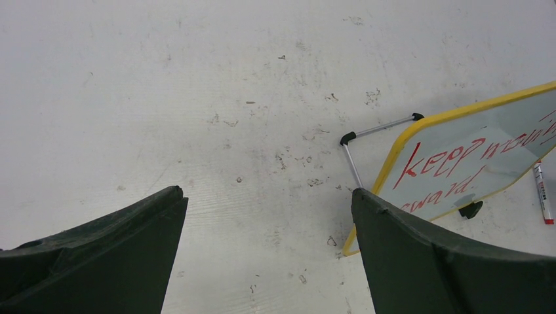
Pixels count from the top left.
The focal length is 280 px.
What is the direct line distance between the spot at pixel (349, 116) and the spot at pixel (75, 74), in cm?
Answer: About 36.7 centimeters.
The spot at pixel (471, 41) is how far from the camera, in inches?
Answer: Maybe 20.6 inches.
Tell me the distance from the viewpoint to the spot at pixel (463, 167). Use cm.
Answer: About 28.0 centimeters.
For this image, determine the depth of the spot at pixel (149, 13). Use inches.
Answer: About 15.5 inches from the camera.
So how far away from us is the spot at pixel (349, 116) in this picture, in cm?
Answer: Roughly 41.9 centimeters.
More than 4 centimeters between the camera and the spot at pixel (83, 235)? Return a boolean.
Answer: true
